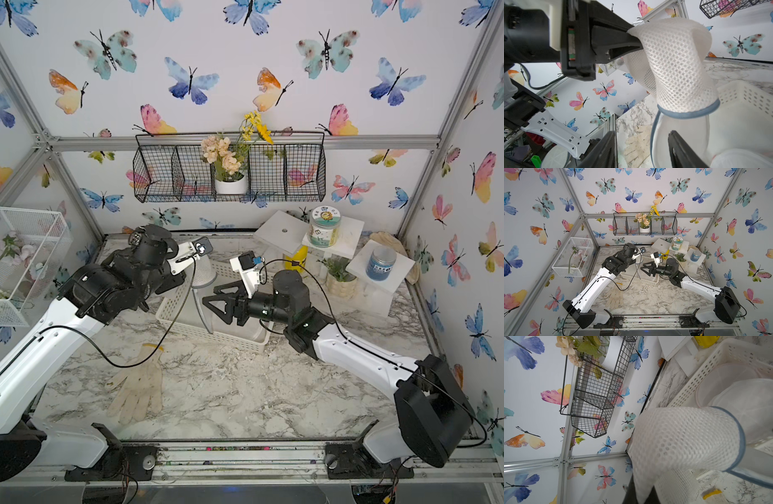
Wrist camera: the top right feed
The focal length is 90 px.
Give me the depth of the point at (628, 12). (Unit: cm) 53.6 cm
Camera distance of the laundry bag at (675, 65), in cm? 8.5 cm
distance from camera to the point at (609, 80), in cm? 62.9 cm
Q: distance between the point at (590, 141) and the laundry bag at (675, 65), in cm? 42.7 cm
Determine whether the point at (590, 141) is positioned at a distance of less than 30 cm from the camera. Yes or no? no
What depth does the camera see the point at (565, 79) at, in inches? 20.0 in
